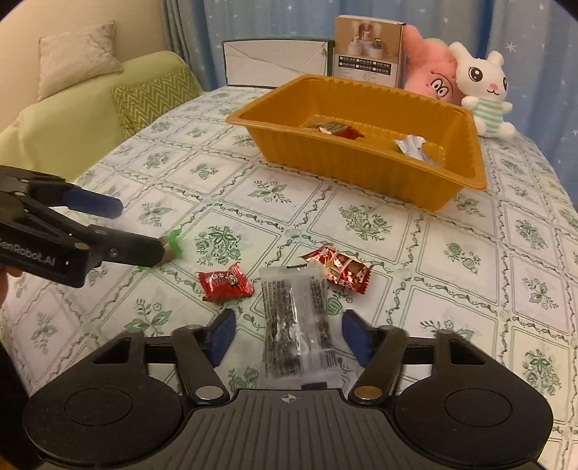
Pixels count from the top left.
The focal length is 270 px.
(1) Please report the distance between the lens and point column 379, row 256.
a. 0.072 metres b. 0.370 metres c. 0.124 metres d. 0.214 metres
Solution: d
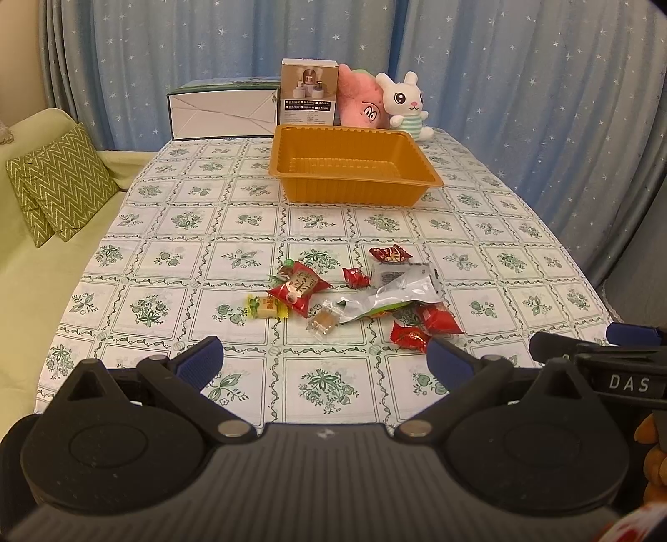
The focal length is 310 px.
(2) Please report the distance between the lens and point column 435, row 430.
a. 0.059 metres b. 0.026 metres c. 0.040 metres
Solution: a
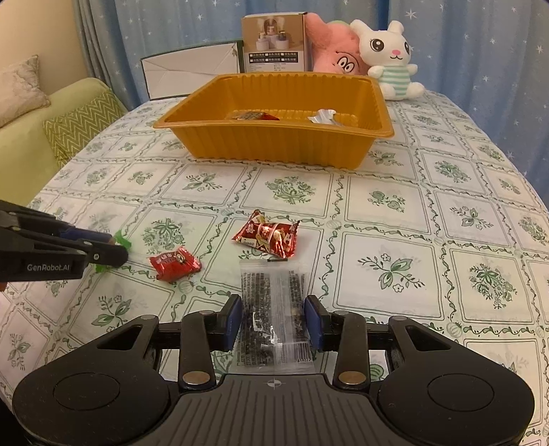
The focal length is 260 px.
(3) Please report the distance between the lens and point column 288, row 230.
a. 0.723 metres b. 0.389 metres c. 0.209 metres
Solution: c
